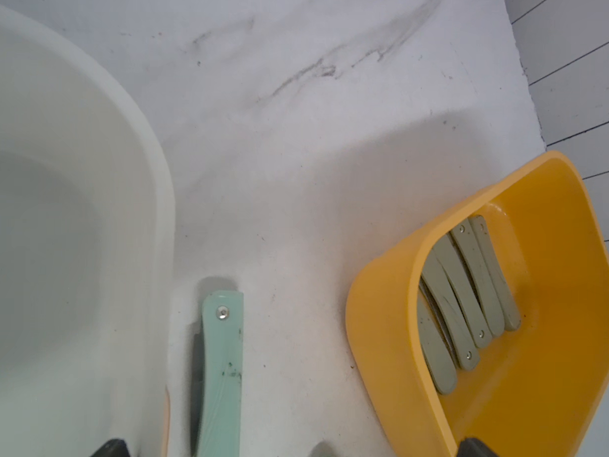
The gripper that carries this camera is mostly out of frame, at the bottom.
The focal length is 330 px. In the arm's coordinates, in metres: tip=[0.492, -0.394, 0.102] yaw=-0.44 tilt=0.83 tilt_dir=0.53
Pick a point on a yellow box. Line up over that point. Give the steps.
Yellow box: at (525, 400)
Where the gripper would land: (210, 409)
Offset right in the picture ≈ 0.245 m
Offset up in the picture ≈ -0.017 m, ignoring height (the point only appears above the landing spot because of the viewpoint)
Picture right, in the arm's axes = (cos(yaw), sin(yaw)) = (cos(-0.44), sin(-0.44)) = (0.905, -0.426)
Picture up, in the arm's axes = (-sin(yaw), cos(yaw)) = (0.426, 0.905)
Move = offset right × picture right + offset up × picture up = 0.245 × (0.905, -0.426) + (-0.017) × (0.426, 0.905) = (0.214, -0.120) m
Goal = tip + move = (0.492, -0.394) + (0.214, -0.120) = (0.706, -0.514) m
Distance to move = √(0.214² + (-0.120)²) = 0.245 m
Already lined up (within 0.02 m)? 0.245 ≥ 0.02, so no
